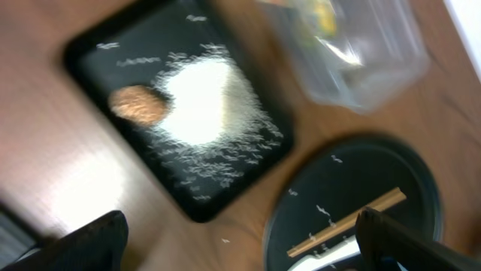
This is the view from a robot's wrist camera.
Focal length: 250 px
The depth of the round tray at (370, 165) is 0.430 meters.
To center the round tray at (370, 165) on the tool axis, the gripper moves 0.226 meters to the right and 0.164 meters down.
